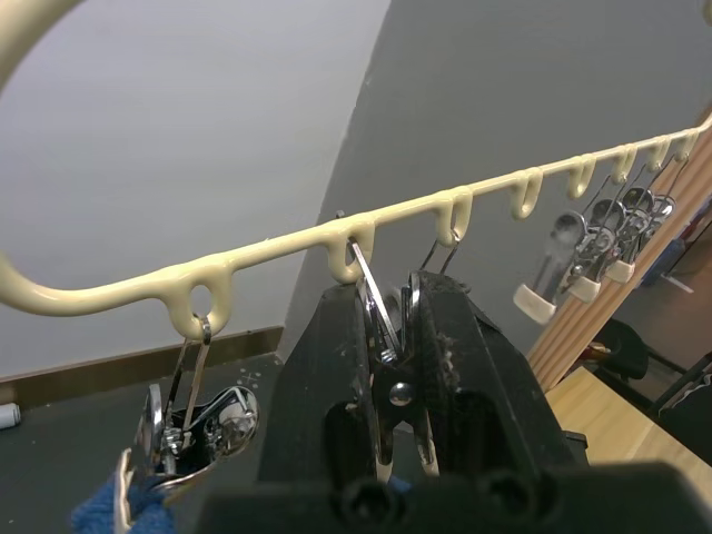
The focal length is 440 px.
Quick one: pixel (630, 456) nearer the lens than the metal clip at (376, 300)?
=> no
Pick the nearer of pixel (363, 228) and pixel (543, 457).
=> pixel (543, 457)
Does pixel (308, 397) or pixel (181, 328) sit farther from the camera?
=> pixel (181, 328)
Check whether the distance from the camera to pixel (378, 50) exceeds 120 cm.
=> no
